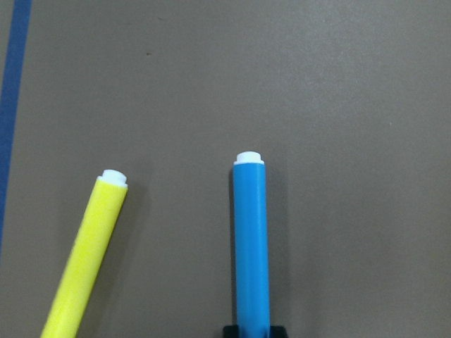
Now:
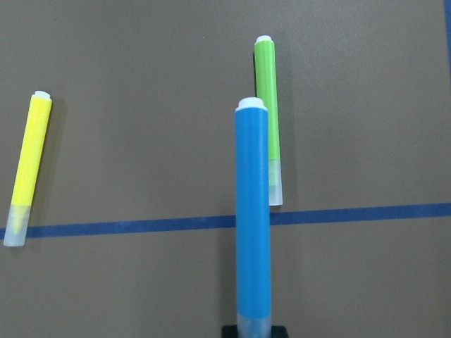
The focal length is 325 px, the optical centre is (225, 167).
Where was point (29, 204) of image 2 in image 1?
out of view
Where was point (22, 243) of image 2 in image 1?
out of view
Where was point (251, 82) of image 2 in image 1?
out of view
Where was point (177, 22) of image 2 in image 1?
[351, 94]
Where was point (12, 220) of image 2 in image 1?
out of view
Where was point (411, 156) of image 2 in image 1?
out of view
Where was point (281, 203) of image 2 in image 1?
out of view
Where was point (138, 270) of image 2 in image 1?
out of view
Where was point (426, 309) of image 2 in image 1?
out of view
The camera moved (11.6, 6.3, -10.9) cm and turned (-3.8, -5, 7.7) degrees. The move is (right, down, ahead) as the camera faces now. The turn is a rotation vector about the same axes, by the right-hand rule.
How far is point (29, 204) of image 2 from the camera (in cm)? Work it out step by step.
Match in image 1: out of view, so can't triangulate
Estimated depth ≈ 27.6 cm
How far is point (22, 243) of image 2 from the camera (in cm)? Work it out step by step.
Match in image 1: out of view, so can't triangulate
Estimated depth ≈ 27.8 cm
